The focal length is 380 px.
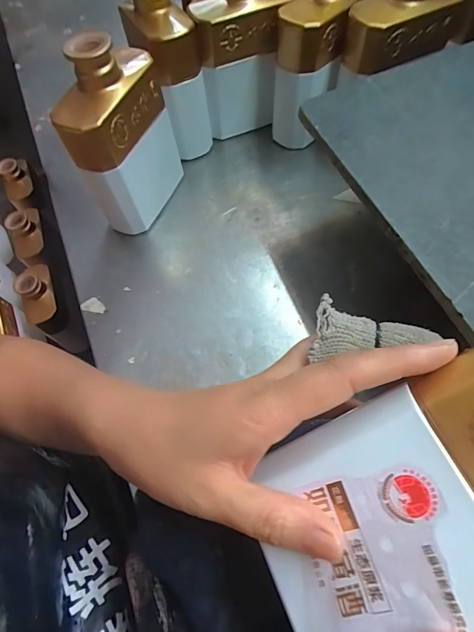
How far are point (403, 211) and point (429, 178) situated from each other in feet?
0.125

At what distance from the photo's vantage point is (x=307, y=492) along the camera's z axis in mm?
162

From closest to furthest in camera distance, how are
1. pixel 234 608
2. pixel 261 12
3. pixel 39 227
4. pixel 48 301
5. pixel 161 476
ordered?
pixel 161 476 → pixel 234 608 → pixel 261 12 → pixel 48 301 → pixel 39 227

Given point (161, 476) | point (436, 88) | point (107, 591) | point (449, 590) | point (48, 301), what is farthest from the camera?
point (48, 301)

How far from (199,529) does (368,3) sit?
1.578 feet

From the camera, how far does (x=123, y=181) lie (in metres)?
0.359

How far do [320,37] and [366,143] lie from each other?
0.476 feet

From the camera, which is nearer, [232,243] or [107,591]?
[107,591]

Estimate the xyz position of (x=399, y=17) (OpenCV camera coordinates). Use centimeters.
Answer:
(15.0, -27.5, 34.8)

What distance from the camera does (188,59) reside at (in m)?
0.374

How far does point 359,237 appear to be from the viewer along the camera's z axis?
0.401 metres

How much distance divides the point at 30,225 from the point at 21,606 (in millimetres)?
608

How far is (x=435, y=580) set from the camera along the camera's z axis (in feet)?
0.431

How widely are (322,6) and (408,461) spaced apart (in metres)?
0.410

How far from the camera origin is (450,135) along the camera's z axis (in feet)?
0.971

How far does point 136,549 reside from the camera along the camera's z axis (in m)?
0.220

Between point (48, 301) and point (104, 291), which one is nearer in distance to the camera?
point (104, 291)

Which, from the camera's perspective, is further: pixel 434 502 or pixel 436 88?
pixel 436 88

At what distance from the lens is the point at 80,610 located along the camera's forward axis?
24.5 centimetres

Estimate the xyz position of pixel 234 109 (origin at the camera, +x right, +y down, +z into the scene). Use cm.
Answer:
(-0.3, -25.1, 45.9)

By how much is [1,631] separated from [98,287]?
0.293 m

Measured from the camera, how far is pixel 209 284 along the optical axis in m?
0.395

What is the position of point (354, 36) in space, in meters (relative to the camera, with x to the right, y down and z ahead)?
(0.117, -0.278, 0.376)
